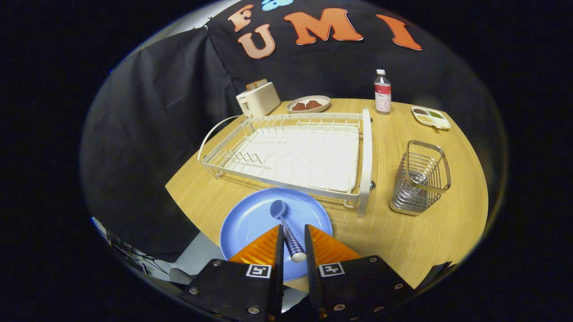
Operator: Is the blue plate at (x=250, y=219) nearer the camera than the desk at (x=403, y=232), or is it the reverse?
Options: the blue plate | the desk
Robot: the desk
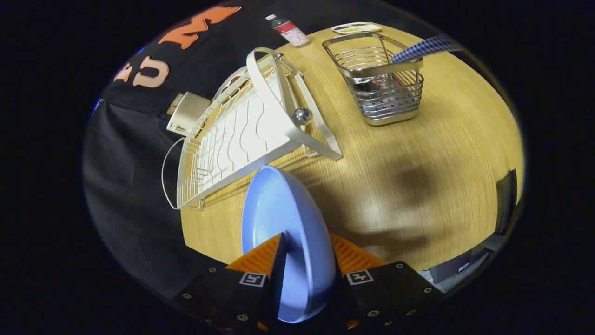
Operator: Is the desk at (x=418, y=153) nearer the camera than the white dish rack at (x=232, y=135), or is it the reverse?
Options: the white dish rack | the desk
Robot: the desk
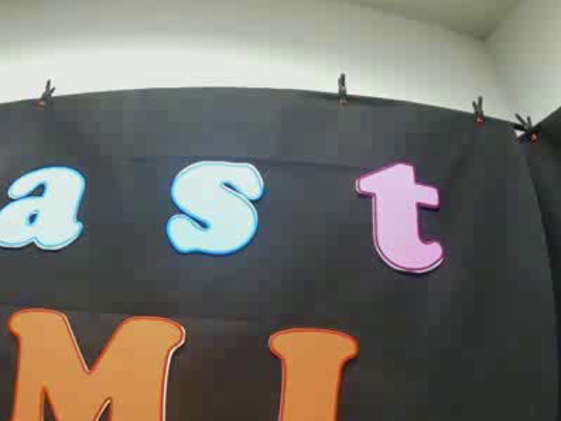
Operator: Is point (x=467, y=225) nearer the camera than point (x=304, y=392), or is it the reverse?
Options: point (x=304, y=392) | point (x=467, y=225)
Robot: point (x=304, y=392)
